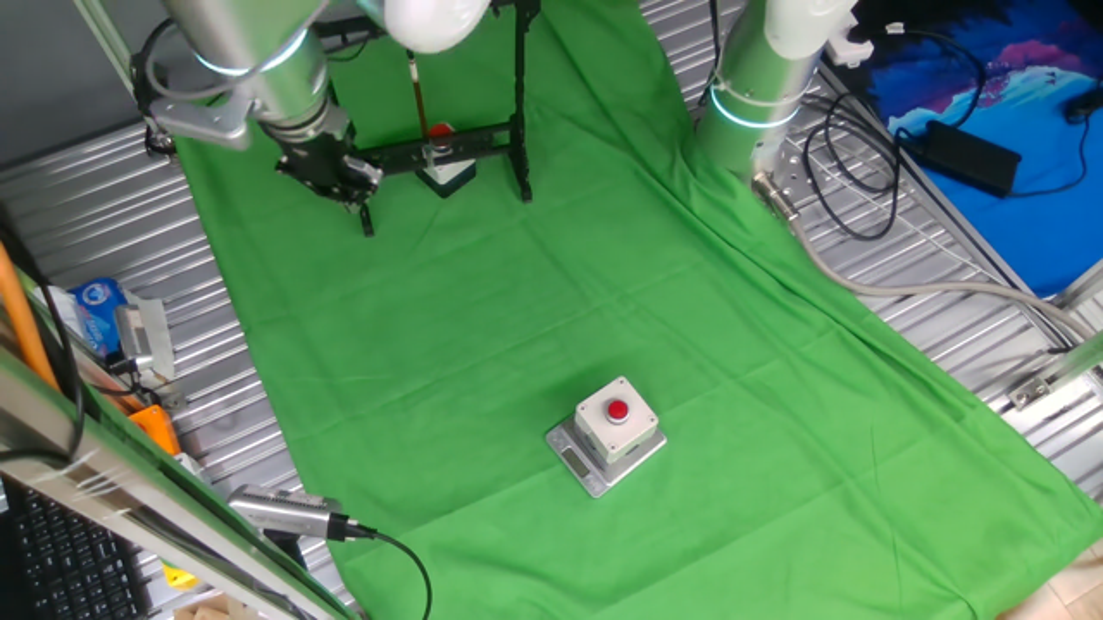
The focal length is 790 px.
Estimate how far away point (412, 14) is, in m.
0.57
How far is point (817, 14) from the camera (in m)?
0.91
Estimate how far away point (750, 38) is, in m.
0.97
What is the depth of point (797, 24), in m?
0.92
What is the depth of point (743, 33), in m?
0.98
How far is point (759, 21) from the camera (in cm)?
94.4
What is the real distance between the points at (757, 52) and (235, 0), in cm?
63.3
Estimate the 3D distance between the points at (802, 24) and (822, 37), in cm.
5.2
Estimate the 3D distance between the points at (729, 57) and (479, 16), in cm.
50.0
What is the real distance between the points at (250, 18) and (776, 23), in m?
0.59
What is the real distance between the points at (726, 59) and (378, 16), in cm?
57.7
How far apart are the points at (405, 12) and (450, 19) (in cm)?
3.9
